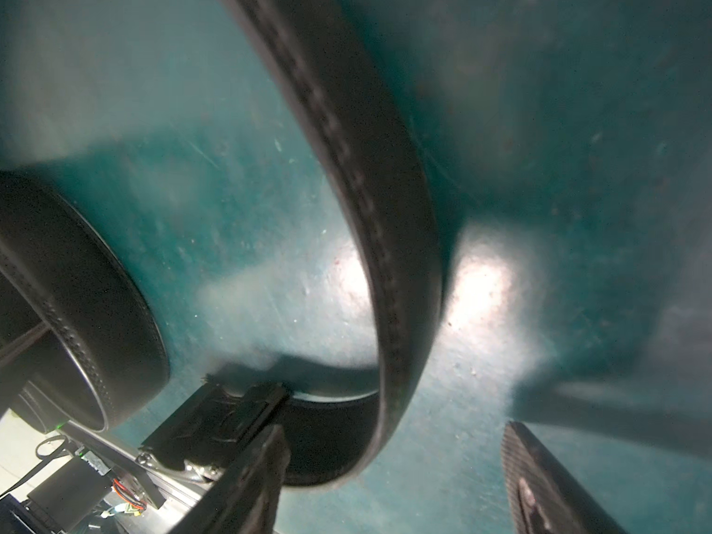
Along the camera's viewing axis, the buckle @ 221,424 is 6.2 inches out.
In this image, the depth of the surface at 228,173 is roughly 4.4 inches.
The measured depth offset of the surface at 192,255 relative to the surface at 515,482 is 2.5 inches.
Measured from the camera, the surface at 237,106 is 3.8 inches away.
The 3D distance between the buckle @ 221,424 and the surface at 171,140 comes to 4.7 inches.
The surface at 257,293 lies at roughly 5.4 inches from the camera.
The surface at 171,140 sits 4.6 inches from the camera.
